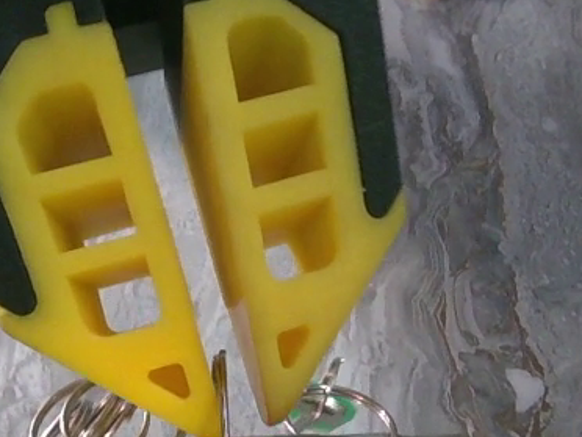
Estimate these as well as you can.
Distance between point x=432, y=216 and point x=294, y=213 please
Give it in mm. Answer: 285 millimetres.
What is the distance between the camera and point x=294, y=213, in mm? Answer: 86 millimetres.
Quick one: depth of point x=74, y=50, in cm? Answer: 7.5 centimetres.
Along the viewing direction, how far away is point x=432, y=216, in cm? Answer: 36.0 centimetres.
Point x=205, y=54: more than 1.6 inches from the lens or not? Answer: Yes.
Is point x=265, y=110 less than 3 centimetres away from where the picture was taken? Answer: No.
